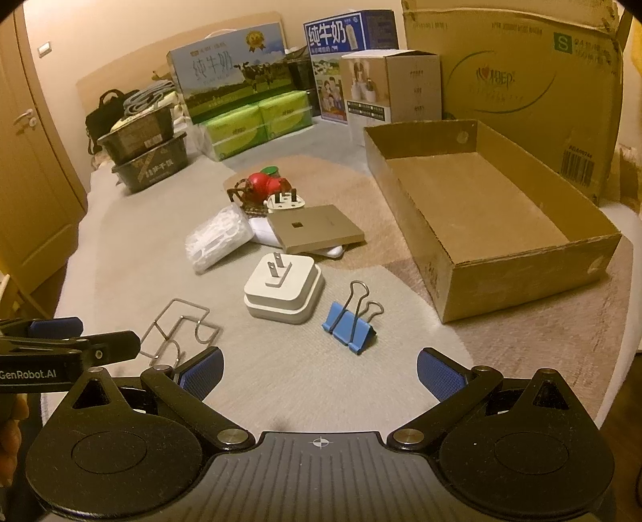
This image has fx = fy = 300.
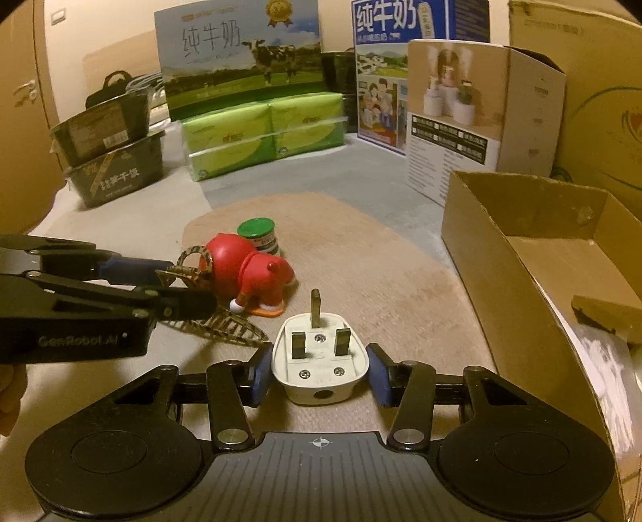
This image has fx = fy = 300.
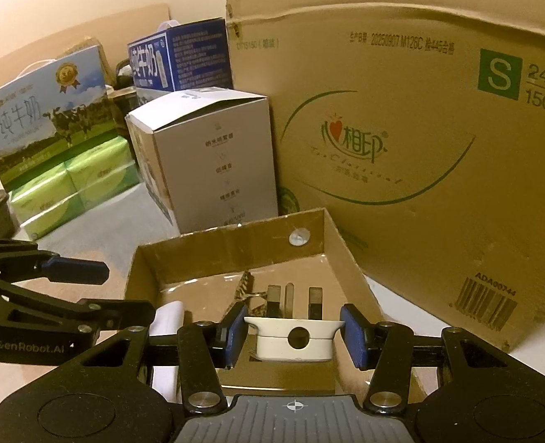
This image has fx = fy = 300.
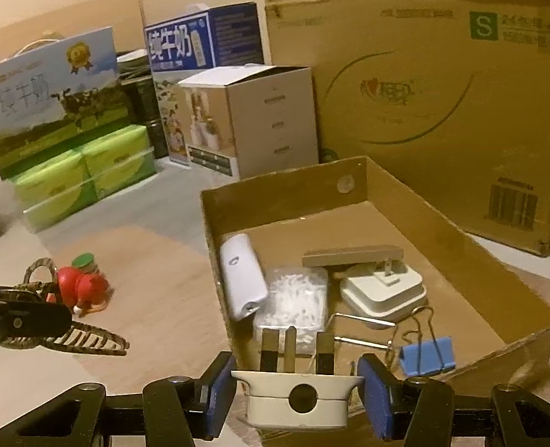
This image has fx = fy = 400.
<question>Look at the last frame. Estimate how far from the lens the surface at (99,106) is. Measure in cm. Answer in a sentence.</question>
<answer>The picture puts the surface at (99,106) at a depth of 69 centimetres.</answer>
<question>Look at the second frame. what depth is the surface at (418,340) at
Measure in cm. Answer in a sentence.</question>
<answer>From the lens, the surface at (418,340) is about 18 centimetres away.</answer>
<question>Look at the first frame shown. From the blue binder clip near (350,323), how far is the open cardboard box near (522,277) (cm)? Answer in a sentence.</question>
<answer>The distance separating the blue binder clip near (350,323) and the open cardboard box near (522,277) is roughly 15 centimetres.</answer>
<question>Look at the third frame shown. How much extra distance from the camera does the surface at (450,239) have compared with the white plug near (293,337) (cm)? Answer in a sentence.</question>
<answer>The surface at (450,239) sits deeper in the scene than the white plug near (293,337), by 11 centimetres.</answer>
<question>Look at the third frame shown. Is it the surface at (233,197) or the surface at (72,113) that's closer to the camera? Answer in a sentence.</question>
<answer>Between the surface at (233,197) and the surface at (72,113), the lens is nearest to the surface at (233,197).</answer>
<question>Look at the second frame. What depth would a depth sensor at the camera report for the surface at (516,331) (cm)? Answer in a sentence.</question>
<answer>Seen from the camera, the surface at (516,331) lies at a depth of 13 centimetres.</answer>
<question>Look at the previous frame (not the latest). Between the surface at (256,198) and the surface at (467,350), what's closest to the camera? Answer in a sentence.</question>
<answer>Between the surface at (256,198) and the surface at (467,350), the one more in the foreground is the surface at (467,350).</answer>
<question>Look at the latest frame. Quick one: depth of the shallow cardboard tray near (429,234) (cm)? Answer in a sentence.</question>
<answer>The camera sees the shallow cardboard tray near (429,234) at a depth of 39 centimetres.</answer>
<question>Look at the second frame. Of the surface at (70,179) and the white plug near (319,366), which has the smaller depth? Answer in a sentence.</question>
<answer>Depth-wise, of the surface at (70,179) and the white plug near (319,366), the nearer is the white plug near (319,366).</answer>
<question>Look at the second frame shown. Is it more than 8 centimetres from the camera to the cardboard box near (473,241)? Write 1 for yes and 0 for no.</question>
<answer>1</answer>
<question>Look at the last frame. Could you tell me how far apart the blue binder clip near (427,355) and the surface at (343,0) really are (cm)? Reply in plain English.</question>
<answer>Straight-line distance, the blue binder clip near (427,355) to the surface at (343,0): 40 centimetres.</answer>
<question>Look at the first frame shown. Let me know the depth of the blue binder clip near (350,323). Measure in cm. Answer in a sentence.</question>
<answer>The camera depth at the blue binder clip near (350,323) is 24 centimetres.</answer>
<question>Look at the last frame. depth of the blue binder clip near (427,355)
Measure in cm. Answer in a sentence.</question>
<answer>From where the picture was taken, the blue binder clip near (427,355) is about 28 centimetres away.</answer>
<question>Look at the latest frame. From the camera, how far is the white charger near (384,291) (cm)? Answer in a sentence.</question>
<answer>The white charger near (384,291) has a depth from the camera of 33 centimetres.</answer>
